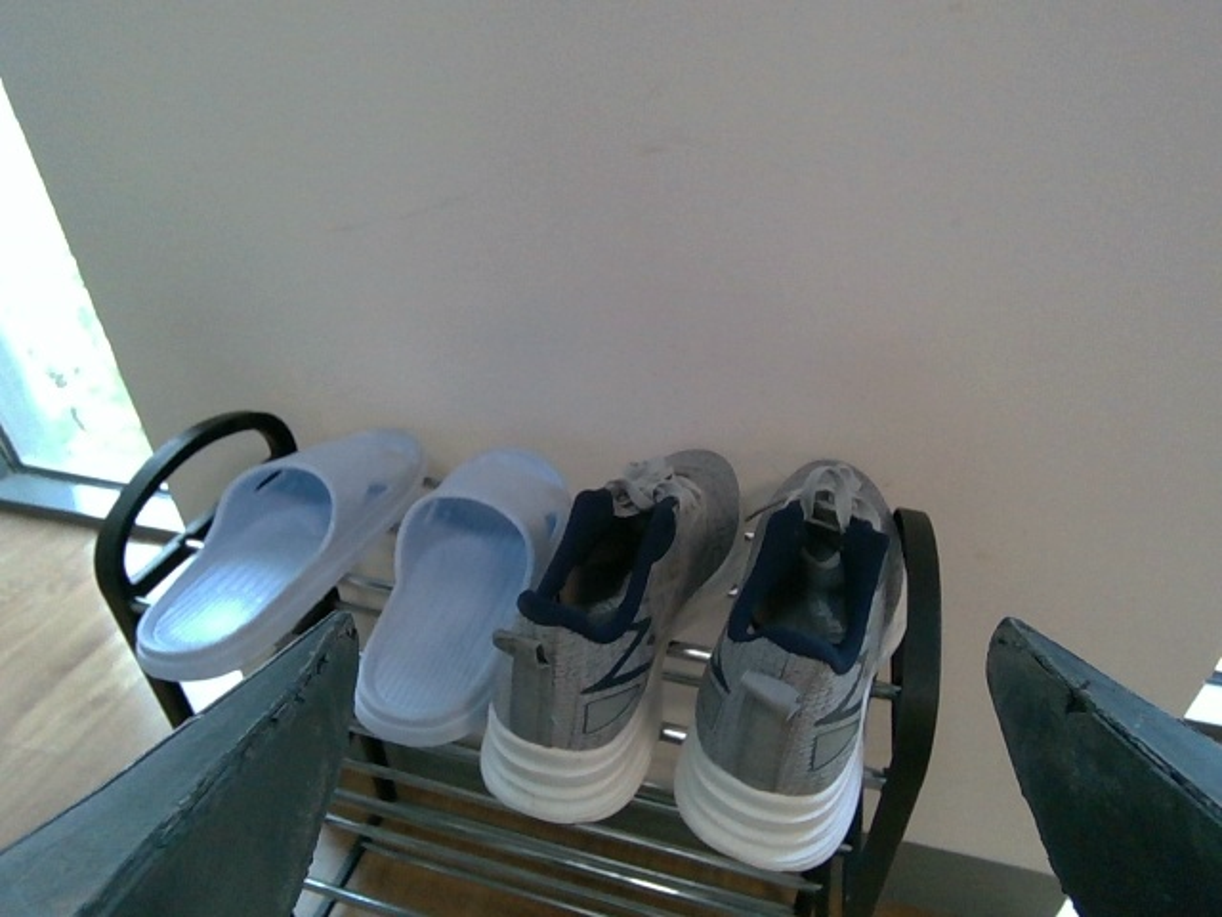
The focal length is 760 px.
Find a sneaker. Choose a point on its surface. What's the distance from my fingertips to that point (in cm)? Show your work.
Where the fingertips would meet: at (670, 638), depth ≈ 10.0 cm
Sneaker: at (770, 763), depth ≈ 31.6 cm
Forward = object depth − fingertip depth = 31.6 − 10.0 = 21.6 cm
Right of the fingertips ≈ 5.9 cm
Down from the fingertips ≈ 10.1 cm
Straight-line distance = √(forward² + right² + down²) = √(21.6² + 5.9² + 10.1²) = 24.6 cm
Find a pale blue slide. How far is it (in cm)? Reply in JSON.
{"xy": [243, 597], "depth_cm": 44.7}
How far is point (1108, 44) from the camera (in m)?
0.40
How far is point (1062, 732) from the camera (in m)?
0.08
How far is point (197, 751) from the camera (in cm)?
7.1
